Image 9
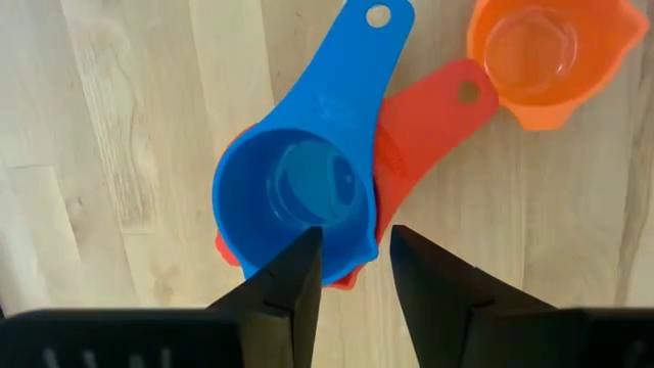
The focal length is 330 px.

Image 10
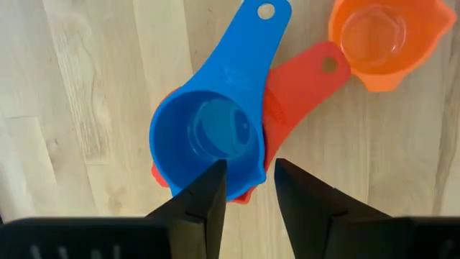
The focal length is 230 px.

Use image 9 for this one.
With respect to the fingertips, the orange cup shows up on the right side of the frame.
